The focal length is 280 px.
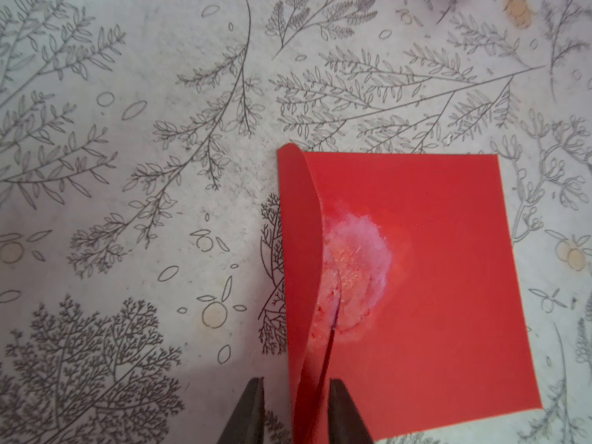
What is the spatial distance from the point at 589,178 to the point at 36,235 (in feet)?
0.822

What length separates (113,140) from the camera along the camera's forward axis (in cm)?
11.0

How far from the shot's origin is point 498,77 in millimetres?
146

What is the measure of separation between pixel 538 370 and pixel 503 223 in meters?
0.063

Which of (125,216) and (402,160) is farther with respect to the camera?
(402,160)

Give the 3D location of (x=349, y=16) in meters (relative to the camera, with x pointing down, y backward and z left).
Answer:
(-0.094, -0.138, -0.026)

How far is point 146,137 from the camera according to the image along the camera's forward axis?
0.112 metres

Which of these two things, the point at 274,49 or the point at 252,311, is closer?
the point at 252,311

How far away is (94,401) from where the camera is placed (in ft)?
0.305

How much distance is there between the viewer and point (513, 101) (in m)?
0.145

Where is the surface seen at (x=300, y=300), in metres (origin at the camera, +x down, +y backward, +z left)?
(0.027, -0.102, -0.002)

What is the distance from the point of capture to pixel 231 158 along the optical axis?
0.116 metres

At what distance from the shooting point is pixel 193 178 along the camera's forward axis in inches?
4.41

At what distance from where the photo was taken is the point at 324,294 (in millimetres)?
108

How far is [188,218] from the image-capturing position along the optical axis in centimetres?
10.9

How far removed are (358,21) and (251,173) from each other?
9.1 cm

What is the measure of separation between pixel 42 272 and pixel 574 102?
10.19 inches

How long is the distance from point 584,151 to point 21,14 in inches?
10.50

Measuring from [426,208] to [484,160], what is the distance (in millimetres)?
42

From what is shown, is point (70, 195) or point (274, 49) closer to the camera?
point (70, 195)

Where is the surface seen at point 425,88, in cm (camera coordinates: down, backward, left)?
(-6.1, -13.7, -6.4)
